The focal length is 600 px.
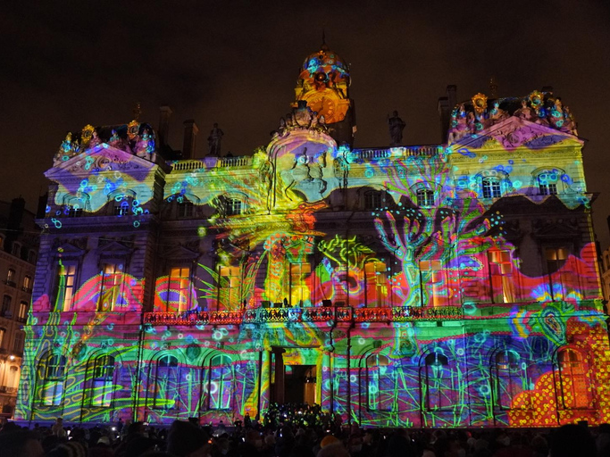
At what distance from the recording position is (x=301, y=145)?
37.2 metres

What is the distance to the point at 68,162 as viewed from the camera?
39027 millimetres

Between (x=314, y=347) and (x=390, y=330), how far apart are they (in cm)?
431

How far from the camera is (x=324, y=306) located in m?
32.5

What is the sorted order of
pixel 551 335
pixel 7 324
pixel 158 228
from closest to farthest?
pixel 551 335, pixel 158 228, pixel 7 324

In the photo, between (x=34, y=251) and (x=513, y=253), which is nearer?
(x=513, y=253)

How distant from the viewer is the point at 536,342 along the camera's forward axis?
3167 cm

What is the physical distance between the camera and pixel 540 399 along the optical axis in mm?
30825

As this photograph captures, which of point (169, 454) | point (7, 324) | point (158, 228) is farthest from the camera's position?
point (7, 324)

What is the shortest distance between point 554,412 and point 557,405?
1.37ft

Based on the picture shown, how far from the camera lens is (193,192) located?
38608 millimetres

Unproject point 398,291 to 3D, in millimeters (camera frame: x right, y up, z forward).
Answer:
(5381, -3613, 34200)

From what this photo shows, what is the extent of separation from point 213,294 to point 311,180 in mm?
9232

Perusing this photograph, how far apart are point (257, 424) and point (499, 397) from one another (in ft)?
44.9

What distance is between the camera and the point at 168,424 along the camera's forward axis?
3342 cm

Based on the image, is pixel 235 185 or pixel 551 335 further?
pixel 235 185

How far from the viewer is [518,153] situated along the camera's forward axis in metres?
34.8

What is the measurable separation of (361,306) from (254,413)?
8.41 m

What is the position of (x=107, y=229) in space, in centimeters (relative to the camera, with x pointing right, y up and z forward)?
(-1243, -8, 3747)

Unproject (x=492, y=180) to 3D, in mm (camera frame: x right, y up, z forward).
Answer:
(11010, 2806, 34994)

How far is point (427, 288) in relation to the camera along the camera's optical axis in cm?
3399

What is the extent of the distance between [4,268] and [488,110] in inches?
1598

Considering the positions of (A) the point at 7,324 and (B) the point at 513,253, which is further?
(A) the point at 7,324
